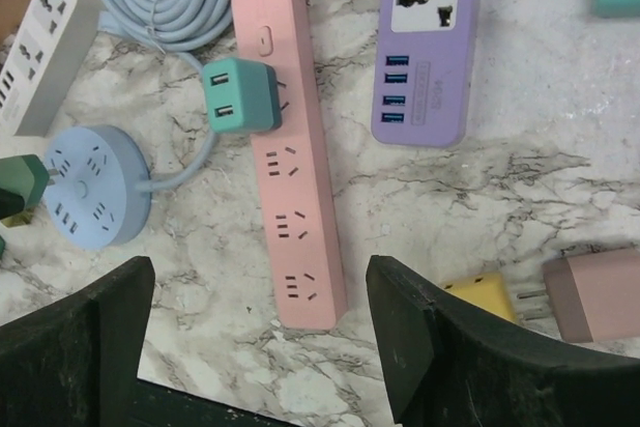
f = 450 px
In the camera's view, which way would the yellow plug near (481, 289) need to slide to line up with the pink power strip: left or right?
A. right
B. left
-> B
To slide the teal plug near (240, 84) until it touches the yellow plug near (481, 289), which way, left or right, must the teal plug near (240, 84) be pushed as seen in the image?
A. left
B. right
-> B
